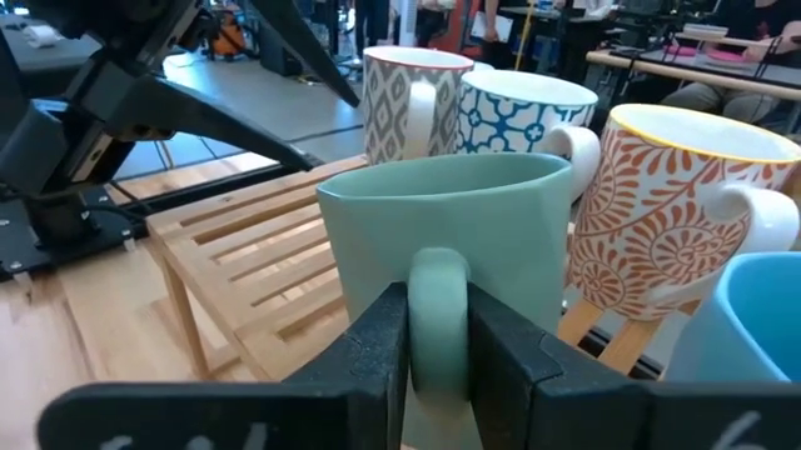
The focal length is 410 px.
**Coming at the green mug @ x=448, y=220 from the side opposite the blue mug @ x=739, y=343: is that the right or left in the camera image?**
Left.

**After rotating the image 180 degrees, would the blue mug @ x=739, y=343 be shown higher than the green mug @ x=448, y=220?**
Yes.

**In a swap of the green mug @ x=448, y=220 and the blue mug @ x=739, y=343, is the blue mug @ x=739, y=343's trip across the image toward the right or left?**
Left.

**Pushed sideways the short way to the frame's border, which border does the slatted wooden rack @ x=243, y=250 hit, left or right?**
Left.

**Pushing the slatted wooden rack @ x=243, y=250 leftward: does that bring it nearer the image centre?**
No.

